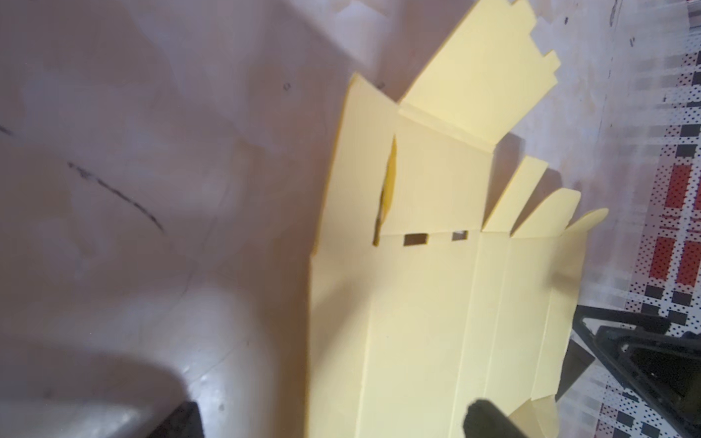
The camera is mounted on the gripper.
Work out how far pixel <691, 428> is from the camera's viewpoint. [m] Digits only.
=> 0.220
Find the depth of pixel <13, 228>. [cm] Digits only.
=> 6.5
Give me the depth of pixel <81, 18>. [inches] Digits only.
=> 2.7
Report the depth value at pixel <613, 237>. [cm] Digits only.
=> 42.6
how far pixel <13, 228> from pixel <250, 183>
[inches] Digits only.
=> 2.1
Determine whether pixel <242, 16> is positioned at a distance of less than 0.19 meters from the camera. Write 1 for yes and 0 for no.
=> 1
